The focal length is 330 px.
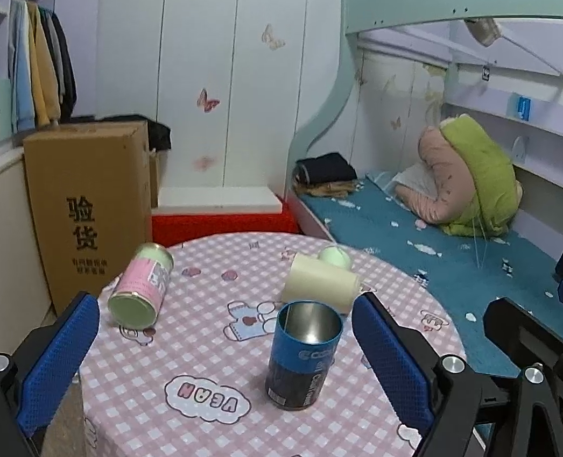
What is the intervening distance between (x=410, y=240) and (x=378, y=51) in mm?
1203

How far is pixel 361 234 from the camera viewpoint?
56.15 inches

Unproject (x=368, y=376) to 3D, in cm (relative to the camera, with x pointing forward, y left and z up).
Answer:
(38.5, -11.7, -18.9)

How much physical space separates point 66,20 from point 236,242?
1.534 metres

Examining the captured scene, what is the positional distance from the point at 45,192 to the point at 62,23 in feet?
3.195

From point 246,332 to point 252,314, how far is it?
0.042m

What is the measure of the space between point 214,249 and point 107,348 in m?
0.309

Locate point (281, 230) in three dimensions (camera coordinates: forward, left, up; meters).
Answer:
(1.693, 0.001, -0.012)

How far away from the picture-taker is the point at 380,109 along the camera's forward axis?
1.976 m

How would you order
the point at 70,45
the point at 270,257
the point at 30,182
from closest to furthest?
the point at 270,257 < the point at 30,182 < the point at 70,45

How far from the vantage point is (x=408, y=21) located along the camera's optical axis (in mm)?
1131

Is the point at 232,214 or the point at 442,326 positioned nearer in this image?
the point at 442,326

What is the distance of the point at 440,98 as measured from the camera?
206.5 cm

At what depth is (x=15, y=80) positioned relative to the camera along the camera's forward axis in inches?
33.75

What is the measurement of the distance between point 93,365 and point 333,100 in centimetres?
186.0

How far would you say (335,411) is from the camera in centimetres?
33.5

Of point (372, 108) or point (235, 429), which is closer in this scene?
point (235, 429)

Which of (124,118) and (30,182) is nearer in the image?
(30,182)

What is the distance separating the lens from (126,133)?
3.252 ft

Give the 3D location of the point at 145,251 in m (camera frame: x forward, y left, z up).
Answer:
(0.474, 0.206, -0.037)

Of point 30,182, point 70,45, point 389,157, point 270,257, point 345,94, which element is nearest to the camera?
point 270,257

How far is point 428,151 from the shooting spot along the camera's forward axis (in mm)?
1680

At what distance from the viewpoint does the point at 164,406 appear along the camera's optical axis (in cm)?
30.8
